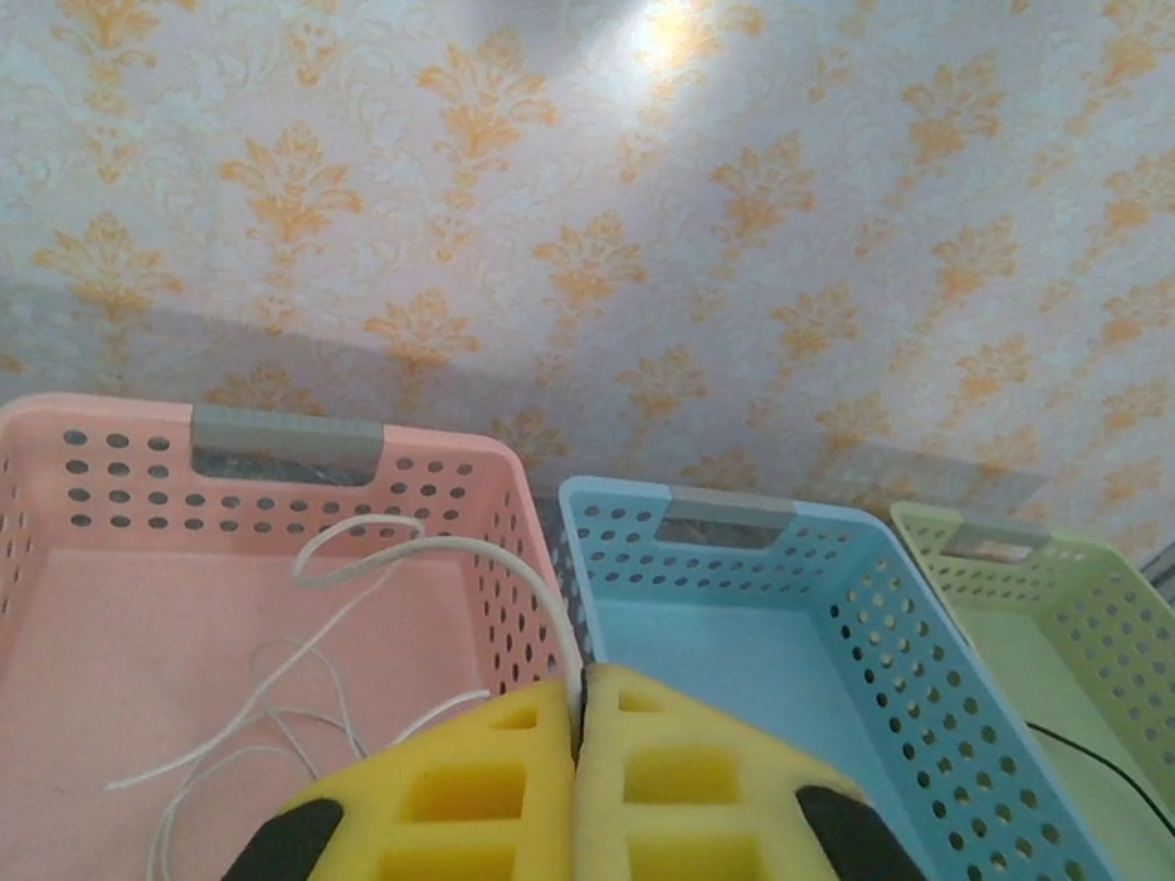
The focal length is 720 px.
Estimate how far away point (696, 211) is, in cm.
35.9
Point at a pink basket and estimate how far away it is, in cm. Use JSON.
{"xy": [144, 564], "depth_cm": 32.6}
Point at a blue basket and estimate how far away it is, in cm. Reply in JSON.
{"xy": [784, 613], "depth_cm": 45.4}
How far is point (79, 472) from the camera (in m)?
0.296
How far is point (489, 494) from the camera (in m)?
0.358
